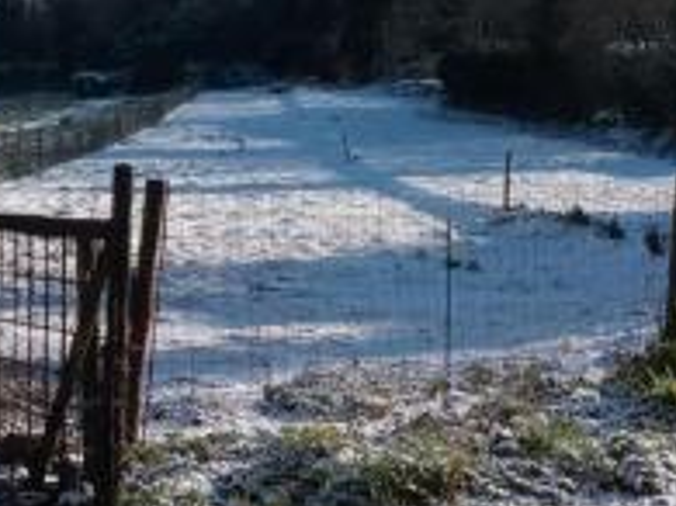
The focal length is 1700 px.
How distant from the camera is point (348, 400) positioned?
1098 centimetres

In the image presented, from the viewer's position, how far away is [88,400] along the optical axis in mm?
8483

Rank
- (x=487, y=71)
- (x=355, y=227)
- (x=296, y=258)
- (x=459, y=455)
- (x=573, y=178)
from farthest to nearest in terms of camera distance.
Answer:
(x=487, y=71) → (x=573, y=178) → (x=355, y=227) → (x=296, y=258) → (x=459, y=455)

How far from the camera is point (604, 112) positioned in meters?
50.4

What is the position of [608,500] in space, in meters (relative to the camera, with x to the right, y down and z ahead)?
(1.41, 1.29, 8.88)

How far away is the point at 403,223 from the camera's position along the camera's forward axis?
25.9 meters

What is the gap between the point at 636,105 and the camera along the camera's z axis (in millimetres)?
48032

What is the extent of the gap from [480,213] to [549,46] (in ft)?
91.9

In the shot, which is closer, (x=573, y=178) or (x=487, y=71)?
(x=573, y=178)

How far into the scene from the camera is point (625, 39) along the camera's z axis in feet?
166

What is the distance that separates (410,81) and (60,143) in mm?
35470

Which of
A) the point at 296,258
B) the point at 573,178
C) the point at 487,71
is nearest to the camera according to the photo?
the point at 296,258

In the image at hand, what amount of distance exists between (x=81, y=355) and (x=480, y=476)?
2131mm

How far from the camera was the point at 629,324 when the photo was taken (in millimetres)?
15362

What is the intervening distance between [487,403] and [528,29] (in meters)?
46.0

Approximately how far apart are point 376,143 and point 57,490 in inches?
1490

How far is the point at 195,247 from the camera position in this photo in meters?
22.1

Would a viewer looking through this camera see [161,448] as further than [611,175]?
No

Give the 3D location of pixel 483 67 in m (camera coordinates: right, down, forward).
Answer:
(5.10, -6.48, 59.06)

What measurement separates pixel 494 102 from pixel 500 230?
1370 inches

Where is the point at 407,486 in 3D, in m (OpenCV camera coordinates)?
(0.35, 1.15, 8.46)

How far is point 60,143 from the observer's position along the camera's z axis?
4254 cm

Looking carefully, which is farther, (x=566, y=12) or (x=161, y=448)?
(x=566, y=12)
